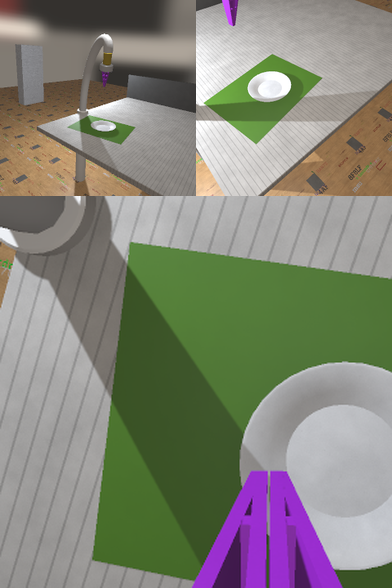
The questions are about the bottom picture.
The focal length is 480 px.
(1) Relative to the gripper, how far over to the left or right is the plate, in inches? Round it.
Solution: Right by 3 inches.
(2) What advance is still needed to bring the fingertips level with the plate, in inches? Round it.
Solution: 9 inches.
